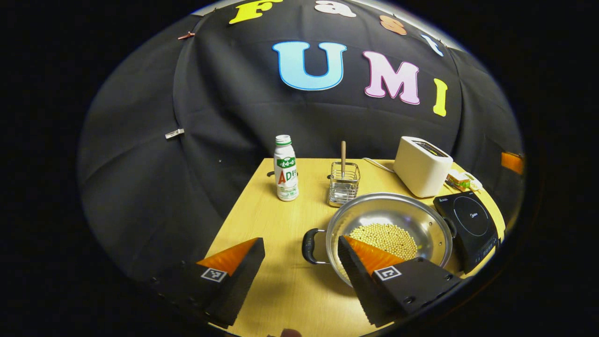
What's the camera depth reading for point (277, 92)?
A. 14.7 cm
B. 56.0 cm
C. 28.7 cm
B
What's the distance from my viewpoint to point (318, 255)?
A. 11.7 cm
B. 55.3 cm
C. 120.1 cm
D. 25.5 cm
D
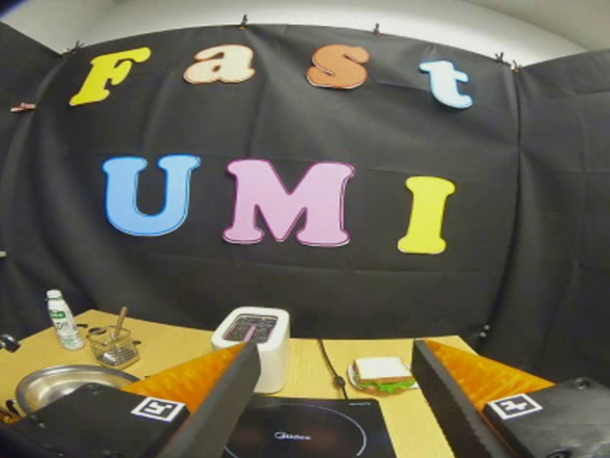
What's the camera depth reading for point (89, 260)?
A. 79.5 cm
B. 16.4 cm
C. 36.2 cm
A
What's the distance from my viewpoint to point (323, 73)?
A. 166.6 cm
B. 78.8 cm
B
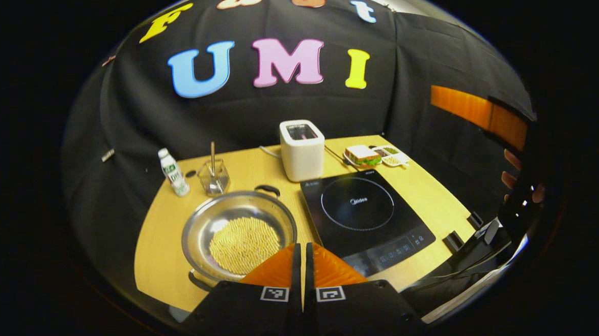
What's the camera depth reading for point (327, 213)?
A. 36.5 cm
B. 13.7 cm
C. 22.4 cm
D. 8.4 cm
A
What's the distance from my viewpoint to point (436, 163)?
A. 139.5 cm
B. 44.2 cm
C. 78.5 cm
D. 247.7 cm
C
